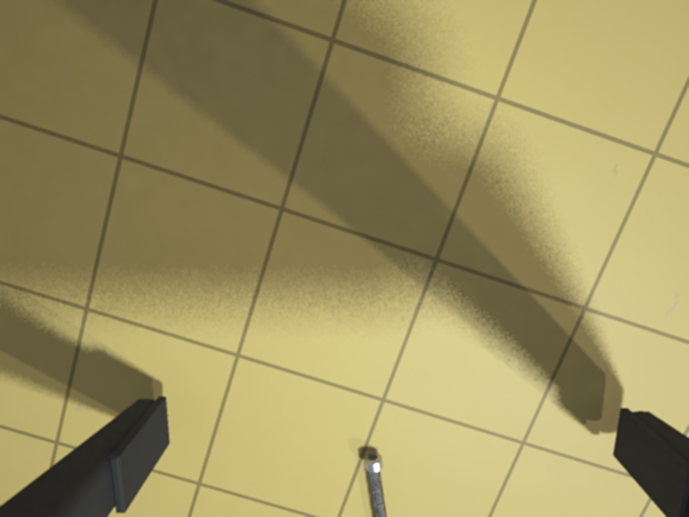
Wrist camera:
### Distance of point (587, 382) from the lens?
11.3 centimetres

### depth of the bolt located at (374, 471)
11.3 centimetres

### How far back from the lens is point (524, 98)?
10.0 centimetres

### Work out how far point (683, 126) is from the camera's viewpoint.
10.1 centimetres

